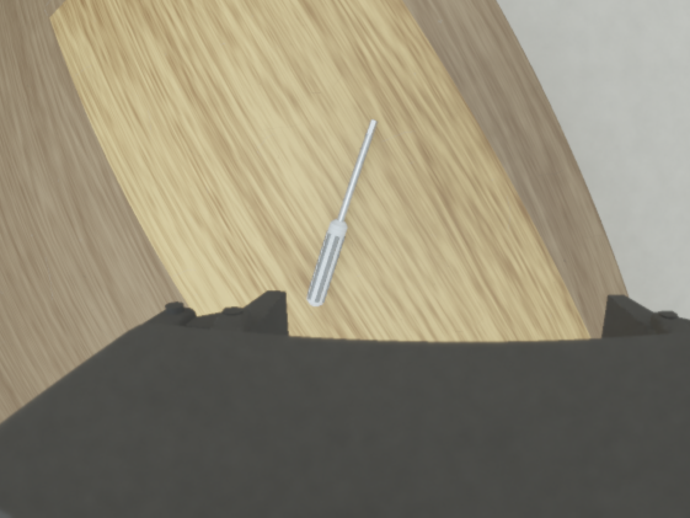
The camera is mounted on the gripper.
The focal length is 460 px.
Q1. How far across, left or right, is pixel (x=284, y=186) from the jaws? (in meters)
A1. 0.104 meters to the left.

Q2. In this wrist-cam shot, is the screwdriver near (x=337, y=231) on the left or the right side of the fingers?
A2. Left.

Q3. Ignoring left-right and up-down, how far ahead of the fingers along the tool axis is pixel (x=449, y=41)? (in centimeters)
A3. 20.6 centimeters.

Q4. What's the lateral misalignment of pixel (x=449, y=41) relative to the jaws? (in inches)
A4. 0.6 inches to the right.

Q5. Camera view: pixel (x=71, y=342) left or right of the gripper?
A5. Left.

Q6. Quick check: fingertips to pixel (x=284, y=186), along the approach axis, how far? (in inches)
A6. 8.2 inches.

